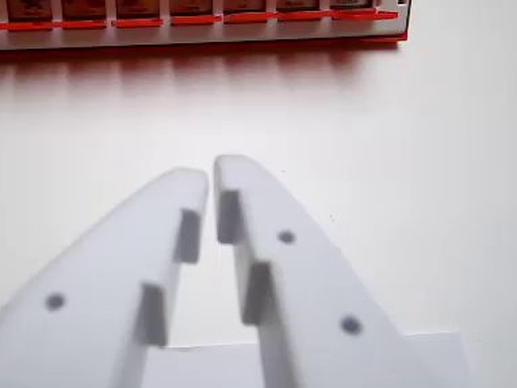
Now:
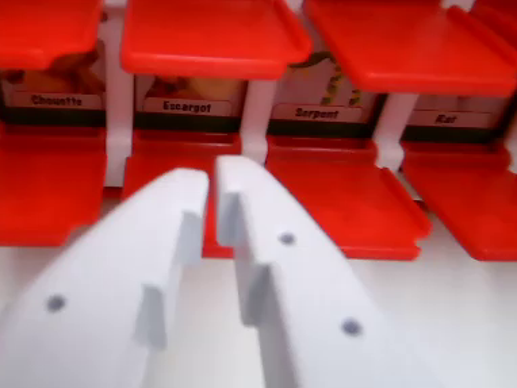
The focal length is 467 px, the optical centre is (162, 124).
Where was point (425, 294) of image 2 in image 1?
[254, 84]
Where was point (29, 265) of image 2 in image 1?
[75, 85]
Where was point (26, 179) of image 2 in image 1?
[77, 25]
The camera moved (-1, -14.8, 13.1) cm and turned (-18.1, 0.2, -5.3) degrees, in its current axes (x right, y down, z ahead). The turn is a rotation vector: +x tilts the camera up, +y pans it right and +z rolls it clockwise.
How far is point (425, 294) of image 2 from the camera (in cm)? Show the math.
In image 1: (254, 84)
Lens distortion: small
Corrected for the turn = (254, 84) rotated by (18.1, -0.2, 5.3) degrees = (270, -64)
Parallax in y = -64 - 294 = -358 px
Pixels from centre = -64 - 124 = -188 px
Depth = (focal length * move down - pixels from centre * move ahead) / parallax = (467 * (-14.8) - (-188) * 13.1) / (-358) = (-6911.6 - (-2462.8)) / (-358) = -4448.8 / (-358) = 12.4 cm
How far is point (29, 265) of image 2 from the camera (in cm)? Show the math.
In image 1: (75, 85)
Lens distortion: small
Corrected for the turn = (75, 85) rotated by (18.1, -0.2, 5.3) degrees = (77, -82)
Parallax in y = -82 - 265 = -347 px
Pixels from centre = -82 - 124 = -206 px
Depth = (focal length * move down - pixels from centre * move ahead) / parallax = (467 * (-14.8) - (-206) * 13.1) / (-347) = (-6911.6 - (-2698.6)) / (-347) = -4213 / (-347) = 12.1 cm
